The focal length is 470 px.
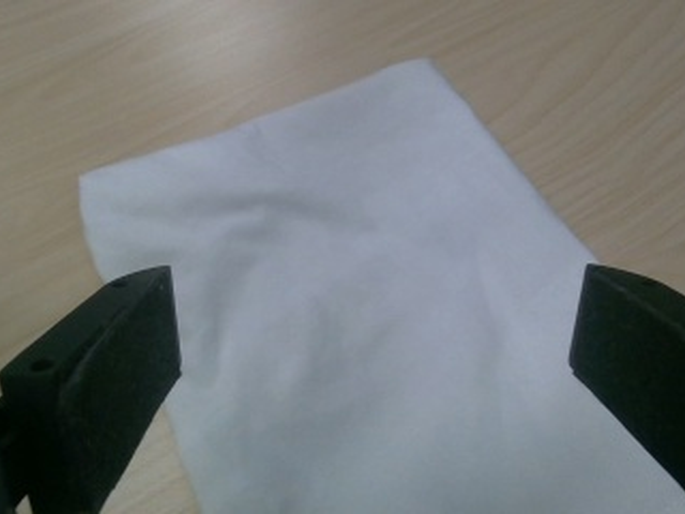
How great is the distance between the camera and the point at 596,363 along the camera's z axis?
87 mm

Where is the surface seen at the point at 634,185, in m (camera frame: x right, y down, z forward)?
(0.133, -0.033, 0.214)

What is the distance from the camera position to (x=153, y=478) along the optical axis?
15.5cm

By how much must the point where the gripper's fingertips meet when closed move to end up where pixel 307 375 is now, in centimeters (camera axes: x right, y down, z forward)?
(-1.8, 3.4, 4.7)

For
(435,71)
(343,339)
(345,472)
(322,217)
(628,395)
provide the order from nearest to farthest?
1. (628,395)
2. (345,472)
3. (343,339)
4. (322,217)
5. (435,71)

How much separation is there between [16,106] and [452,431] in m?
0.25

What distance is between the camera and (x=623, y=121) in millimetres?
231

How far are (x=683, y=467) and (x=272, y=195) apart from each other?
0.502 ft

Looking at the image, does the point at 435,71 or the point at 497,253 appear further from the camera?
the point at 435,71

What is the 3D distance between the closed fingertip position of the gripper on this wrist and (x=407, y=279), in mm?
69

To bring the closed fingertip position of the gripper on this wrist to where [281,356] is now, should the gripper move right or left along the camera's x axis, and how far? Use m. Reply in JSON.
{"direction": "left", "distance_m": 0.028}

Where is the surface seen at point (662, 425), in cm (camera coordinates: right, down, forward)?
(5.0, 2.6, 7.4)

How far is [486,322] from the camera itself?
6.89 inches

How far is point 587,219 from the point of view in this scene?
20.6 centimetres

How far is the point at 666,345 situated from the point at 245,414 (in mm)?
123

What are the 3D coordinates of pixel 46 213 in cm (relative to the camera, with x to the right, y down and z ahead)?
(-13.1, -1.9, 19.9)

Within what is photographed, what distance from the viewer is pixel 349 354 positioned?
16.5 centimetres

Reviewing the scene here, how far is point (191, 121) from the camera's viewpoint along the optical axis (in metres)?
0.22

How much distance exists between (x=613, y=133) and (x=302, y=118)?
0.15 metres

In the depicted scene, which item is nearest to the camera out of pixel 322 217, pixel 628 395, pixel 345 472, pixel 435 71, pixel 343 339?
pixel 628 395

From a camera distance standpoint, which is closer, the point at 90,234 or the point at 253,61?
the point at 90,234

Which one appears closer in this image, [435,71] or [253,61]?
[435,71]

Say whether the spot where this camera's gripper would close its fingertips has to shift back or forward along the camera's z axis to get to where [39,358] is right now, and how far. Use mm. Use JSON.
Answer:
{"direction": "back", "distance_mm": 53}

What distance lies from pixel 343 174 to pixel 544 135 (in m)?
0.10

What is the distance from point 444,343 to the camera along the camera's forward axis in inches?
6.70

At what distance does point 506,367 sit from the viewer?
0.550ft

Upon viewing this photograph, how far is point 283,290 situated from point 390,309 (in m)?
0.04
